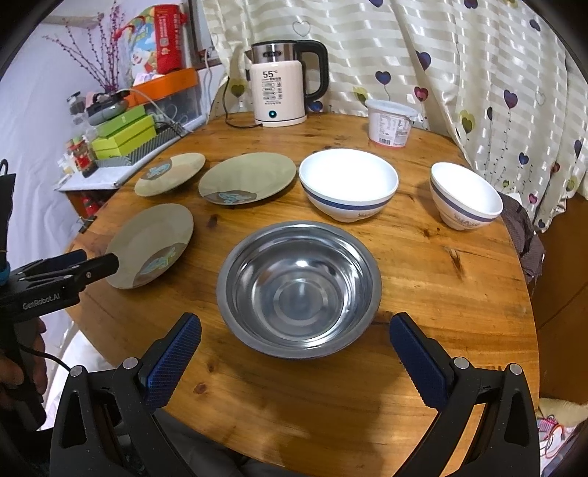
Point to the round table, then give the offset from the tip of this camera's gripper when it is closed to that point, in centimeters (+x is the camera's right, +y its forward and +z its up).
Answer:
(423, 279), offset (13.5, 7.9, 0.5)

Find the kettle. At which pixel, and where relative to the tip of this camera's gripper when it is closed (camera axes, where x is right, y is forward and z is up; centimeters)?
(281, 92), offset (-3.0, 32.7, 42.1)

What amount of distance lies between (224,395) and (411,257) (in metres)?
0.23

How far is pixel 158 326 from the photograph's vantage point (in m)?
0.19

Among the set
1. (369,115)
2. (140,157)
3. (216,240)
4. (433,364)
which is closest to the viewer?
(433,364)

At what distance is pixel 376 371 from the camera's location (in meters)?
0.15

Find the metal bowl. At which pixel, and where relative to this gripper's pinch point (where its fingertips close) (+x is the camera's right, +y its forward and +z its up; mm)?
(300,288), offset (5, 80, 0)

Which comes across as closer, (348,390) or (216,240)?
(348,390)

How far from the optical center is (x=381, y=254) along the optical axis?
0.23m

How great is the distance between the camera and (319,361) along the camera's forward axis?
0.17 meters

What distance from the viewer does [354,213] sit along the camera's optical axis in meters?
0.22

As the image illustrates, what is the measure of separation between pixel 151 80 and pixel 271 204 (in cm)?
68.2

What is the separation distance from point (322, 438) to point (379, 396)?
55mm

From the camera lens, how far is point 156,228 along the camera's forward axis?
11.07 inches

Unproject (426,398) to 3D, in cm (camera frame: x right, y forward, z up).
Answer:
(5.1, 6.1, -5.7)

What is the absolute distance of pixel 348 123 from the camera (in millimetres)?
532

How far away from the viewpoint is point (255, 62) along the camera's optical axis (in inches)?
16.43

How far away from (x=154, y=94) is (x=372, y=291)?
0.82m

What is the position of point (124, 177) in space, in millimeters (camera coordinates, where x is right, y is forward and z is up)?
(-457, 461, 193)

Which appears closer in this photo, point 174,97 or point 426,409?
point 426,409
